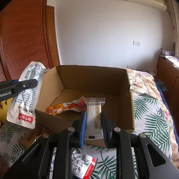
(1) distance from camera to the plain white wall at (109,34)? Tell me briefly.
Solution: Looks like 1.5 m.
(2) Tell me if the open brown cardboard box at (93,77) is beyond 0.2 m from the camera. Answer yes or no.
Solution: Yes.
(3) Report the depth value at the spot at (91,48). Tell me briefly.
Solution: That's 1.8 m.
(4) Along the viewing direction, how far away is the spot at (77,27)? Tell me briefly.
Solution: The spot at (77,27) sits about 1.6 m away.
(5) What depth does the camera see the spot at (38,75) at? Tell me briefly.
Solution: 0.2 m, roughly.
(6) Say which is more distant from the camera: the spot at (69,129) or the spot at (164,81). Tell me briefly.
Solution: Farther: the spot at (164,81)
